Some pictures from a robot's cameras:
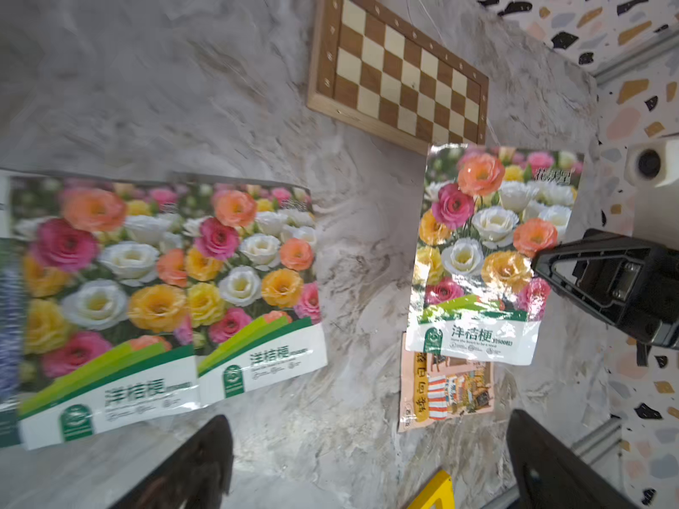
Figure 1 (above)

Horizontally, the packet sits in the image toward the right.
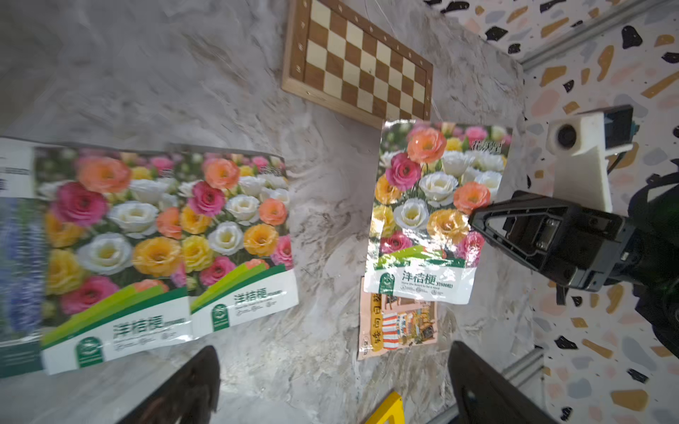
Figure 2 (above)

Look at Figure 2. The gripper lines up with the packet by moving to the right.
